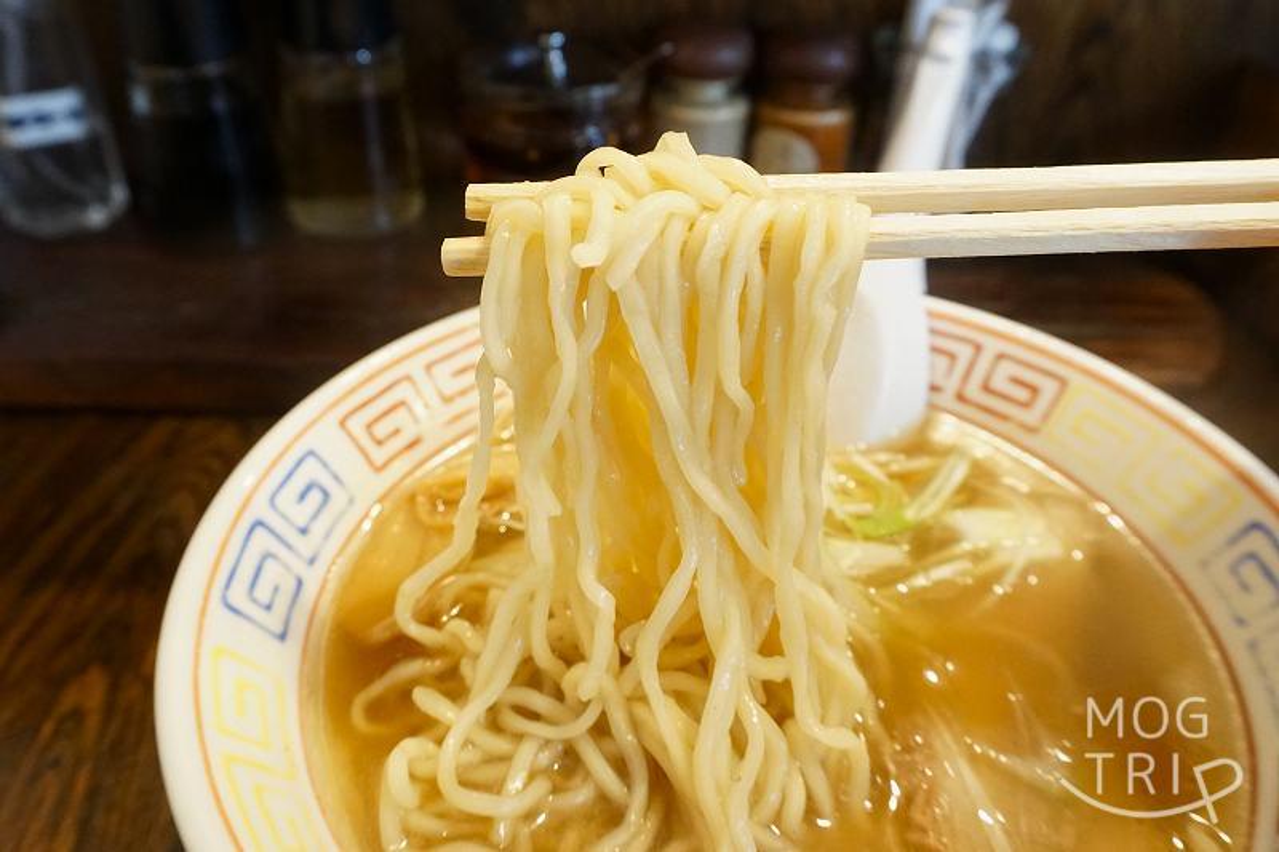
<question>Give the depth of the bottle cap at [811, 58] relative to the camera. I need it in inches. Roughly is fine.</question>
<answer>Measured from the camera, the bottle cap at [811, 58] is 28 inches away.</answer>
